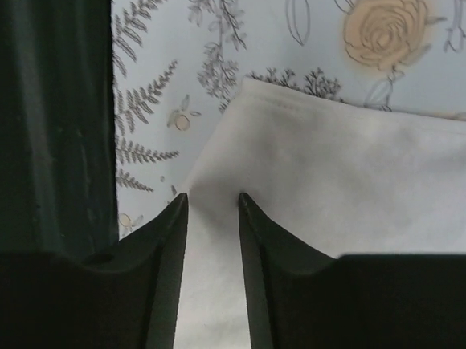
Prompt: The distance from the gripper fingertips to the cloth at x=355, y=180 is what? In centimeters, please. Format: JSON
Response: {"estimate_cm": 6.3}

